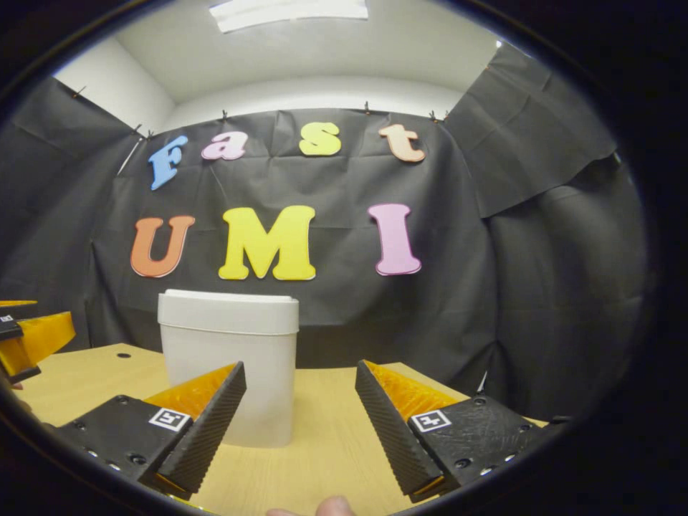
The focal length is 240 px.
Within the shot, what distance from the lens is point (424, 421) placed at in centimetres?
6.7

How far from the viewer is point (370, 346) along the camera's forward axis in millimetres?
739

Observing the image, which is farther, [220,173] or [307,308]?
[220,173]

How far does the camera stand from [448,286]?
79.1 cm

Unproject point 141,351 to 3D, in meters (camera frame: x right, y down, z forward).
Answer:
(-0.749, 0.405, 0.540)

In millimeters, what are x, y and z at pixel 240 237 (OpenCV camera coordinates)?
(-376, -89, 776)

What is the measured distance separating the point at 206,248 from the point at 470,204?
108.5 cm

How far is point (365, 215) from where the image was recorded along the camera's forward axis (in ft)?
2.754

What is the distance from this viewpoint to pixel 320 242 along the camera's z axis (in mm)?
803

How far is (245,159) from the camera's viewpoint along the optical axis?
86.1cm

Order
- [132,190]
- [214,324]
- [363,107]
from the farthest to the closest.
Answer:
[363,107] → [132,190] → [214,324]

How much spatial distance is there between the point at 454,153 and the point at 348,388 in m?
1.151

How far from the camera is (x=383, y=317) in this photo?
75.4 centimetres

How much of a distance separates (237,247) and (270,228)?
14.6cm

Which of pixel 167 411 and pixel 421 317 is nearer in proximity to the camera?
pixel 167 411

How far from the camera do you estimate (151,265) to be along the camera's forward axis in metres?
0.683

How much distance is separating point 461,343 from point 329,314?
0.548m

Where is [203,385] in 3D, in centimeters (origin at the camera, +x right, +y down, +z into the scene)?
(-7.8, 8.4, 9.4)

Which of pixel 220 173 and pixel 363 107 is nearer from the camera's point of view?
pixel 220 173

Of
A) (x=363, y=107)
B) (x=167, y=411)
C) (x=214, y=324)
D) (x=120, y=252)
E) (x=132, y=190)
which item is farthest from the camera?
(x=363, y=107)

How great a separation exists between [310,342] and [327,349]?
0.216 feet

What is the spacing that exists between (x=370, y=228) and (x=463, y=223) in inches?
15.55

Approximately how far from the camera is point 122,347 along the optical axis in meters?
0.503
